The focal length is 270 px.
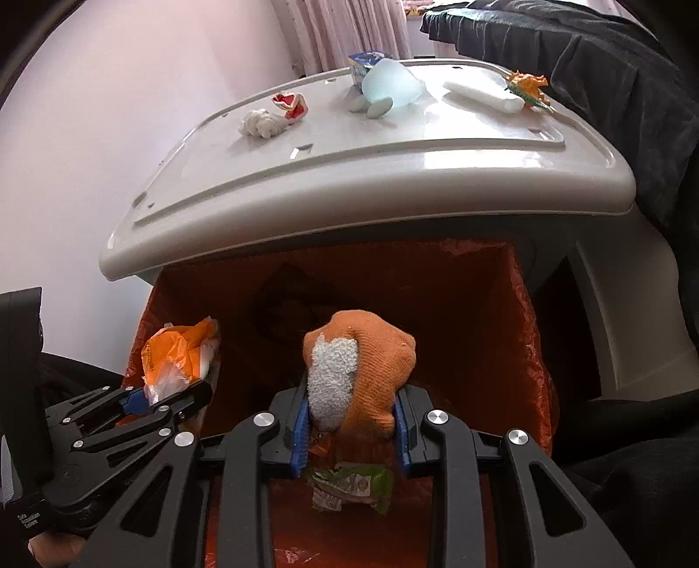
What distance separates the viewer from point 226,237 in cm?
19.7

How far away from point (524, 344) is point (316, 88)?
481mm

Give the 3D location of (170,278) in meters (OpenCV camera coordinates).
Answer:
(-0.215, -0.028, 0.264)

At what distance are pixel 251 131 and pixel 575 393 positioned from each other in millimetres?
653

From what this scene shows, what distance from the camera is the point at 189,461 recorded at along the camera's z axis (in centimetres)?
5.3

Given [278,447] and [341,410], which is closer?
[278,447]

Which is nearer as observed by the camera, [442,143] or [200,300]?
[442,143]

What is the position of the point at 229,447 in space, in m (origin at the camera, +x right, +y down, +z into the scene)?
(-0.034, 0.040, 0.061)

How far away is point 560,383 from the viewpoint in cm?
35.9

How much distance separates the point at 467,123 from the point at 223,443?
0.293 metres

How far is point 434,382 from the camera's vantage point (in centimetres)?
39.3

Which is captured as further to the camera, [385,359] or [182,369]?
[182,369]

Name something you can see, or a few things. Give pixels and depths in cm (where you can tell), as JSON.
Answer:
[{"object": "bin", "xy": [503, 315], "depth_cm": 18.2}, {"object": "green wrapper", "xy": [350, 485], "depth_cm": 30.9}, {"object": "white tissue wad", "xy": [262, 125], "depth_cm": 26.2}, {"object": "white table", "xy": [393, 166], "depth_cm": 17.5}, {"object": "dark bed", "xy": [590, 57]}, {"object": "blue carton", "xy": [365, 61]}]

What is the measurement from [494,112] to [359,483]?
48.2 centimetres

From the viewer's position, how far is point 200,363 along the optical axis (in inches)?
6.13

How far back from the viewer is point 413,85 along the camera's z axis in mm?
228

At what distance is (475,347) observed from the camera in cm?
24.7

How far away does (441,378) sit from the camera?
37.9cm
